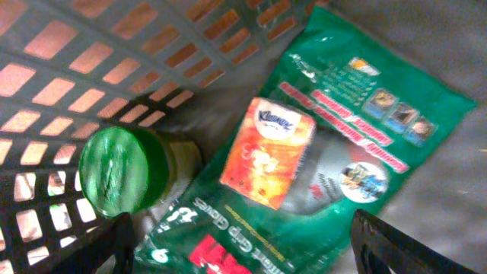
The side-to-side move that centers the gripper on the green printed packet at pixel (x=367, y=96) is 9.6 cm to the right.
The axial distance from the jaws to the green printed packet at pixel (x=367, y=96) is 11.5 cm.
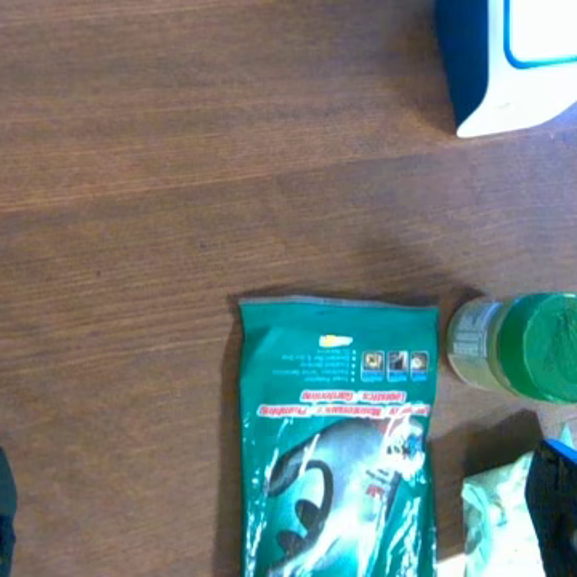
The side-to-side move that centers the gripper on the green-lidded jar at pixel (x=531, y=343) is 14.9 cm to the right.
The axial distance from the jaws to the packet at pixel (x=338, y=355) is 21.6 cm.
